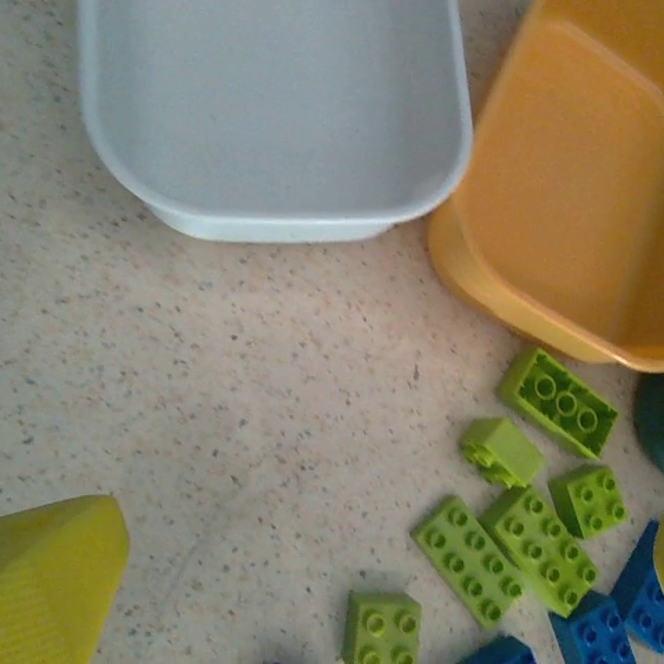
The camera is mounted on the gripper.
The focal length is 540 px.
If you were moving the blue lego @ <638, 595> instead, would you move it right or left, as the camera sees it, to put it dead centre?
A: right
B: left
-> B
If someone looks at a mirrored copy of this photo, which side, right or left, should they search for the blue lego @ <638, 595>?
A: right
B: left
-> B
